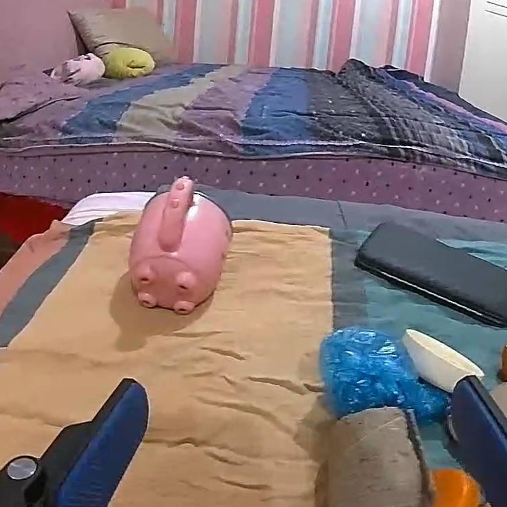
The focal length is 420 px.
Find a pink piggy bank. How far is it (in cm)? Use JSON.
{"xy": [179, 254], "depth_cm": 28.4}
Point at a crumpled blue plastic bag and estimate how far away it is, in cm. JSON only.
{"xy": [369, 373], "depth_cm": 22.0}
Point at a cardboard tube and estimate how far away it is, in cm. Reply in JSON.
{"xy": [376, 475], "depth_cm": 16.6}
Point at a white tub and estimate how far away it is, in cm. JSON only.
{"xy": [440, 359], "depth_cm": 23.8}
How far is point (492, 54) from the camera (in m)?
1.91
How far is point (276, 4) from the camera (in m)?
2.34
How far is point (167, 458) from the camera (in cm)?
19.7
